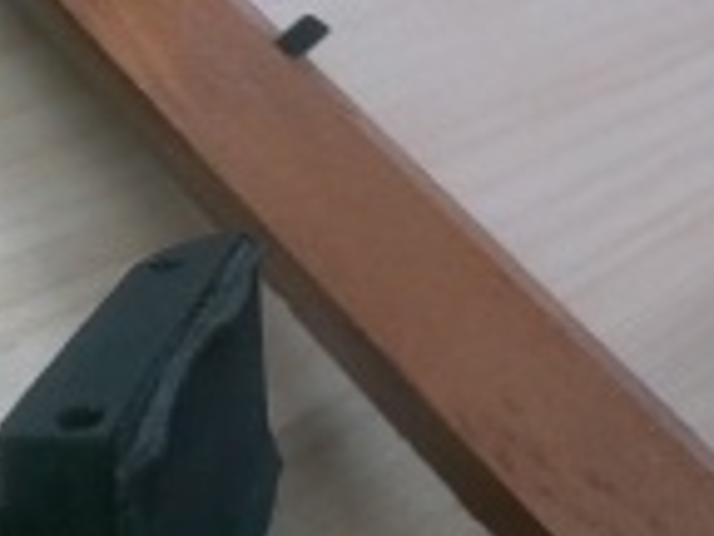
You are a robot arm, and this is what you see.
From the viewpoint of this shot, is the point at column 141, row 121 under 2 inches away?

no

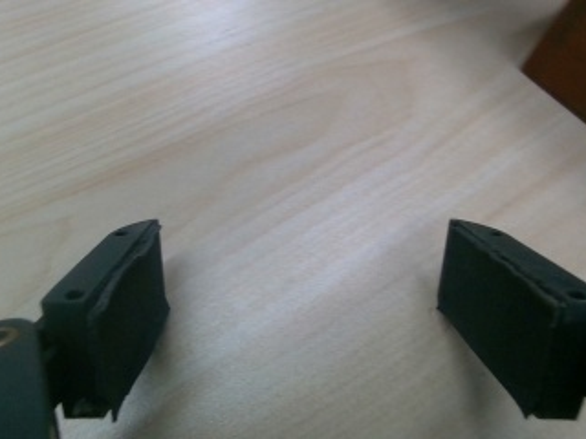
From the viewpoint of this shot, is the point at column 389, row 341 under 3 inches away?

no

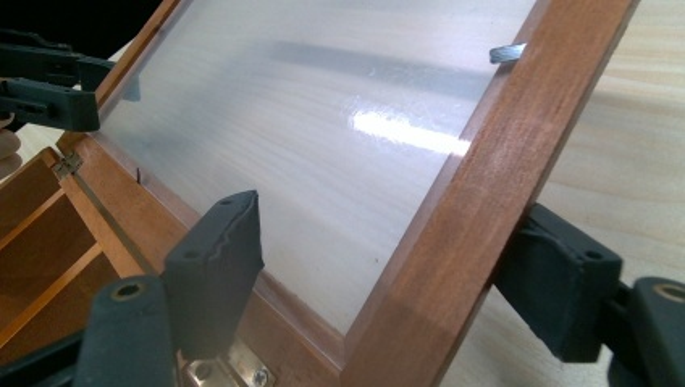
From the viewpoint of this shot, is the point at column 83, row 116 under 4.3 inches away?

no

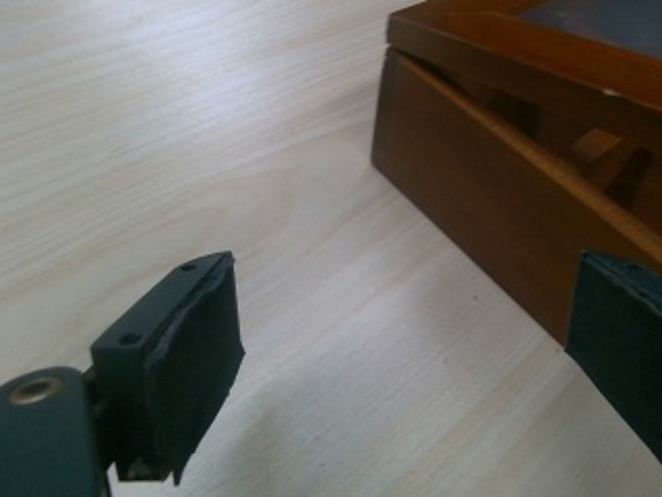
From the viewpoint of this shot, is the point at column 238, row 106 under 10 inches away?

yes

